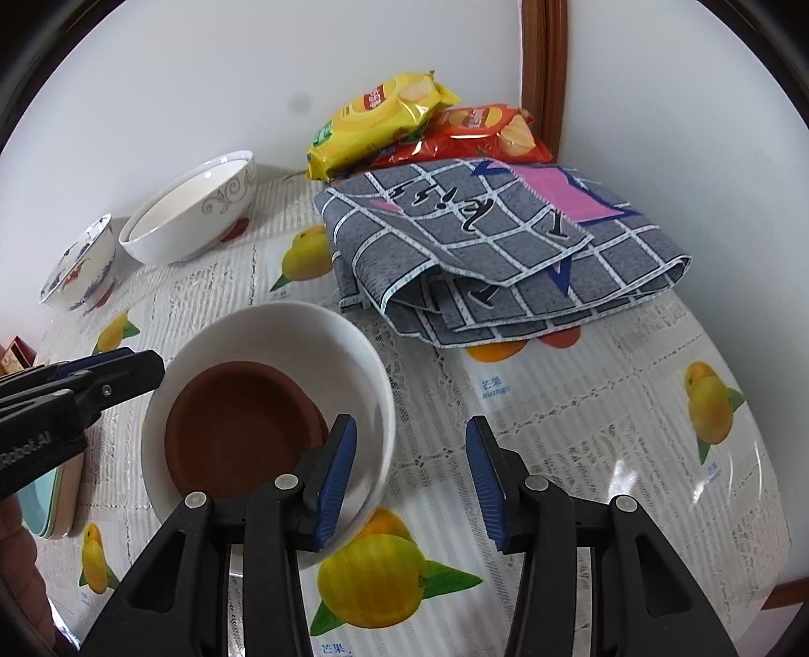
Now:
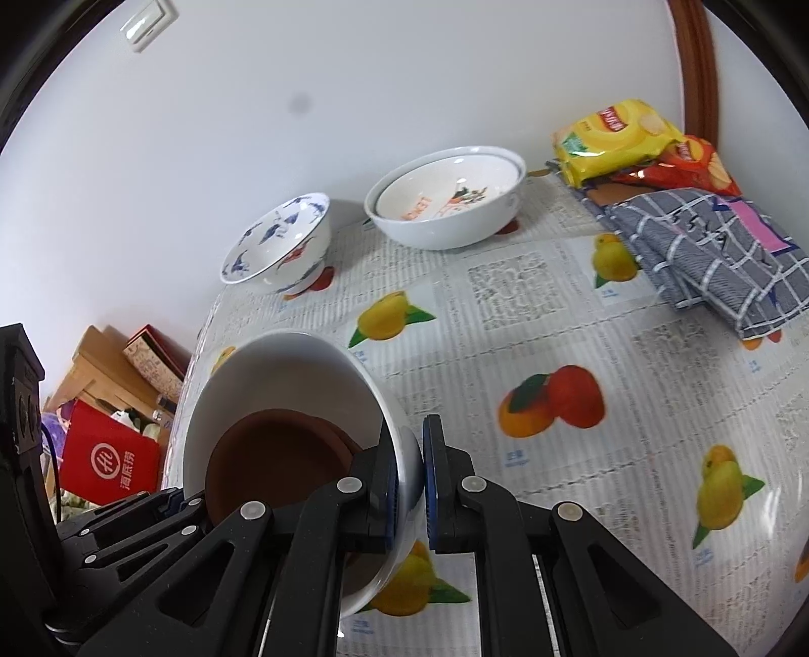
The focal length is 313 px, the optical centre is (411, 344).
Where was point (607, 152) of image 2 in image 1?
[352, 134]
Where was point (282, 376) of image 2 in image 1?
out of view
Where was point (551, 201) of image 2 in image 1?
[294, 199]
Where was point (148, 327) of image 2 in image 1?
[16, 339]
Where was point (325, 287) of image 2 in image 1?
[103, 304]
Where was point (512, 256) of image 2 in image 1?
[209, 265]
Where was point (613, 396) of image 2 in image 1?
hidden
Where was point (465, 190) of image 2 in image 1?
hidden
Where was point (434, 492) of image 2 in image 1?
on the gripper
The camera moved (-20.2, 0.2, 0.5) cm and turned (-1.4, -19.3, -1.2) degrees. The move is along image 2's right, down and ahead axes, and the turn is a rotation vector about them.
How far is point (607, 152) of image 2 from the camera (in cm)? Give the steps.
In image 1: (352, 134)
Lens distortion: too large to triangulate
Estimated depth ≈ 26.8 cm
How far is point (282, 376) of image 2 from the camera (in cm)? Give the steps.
In image 1: out of view, so can't triangulate
Estimated depth ≈ 13.9 cm
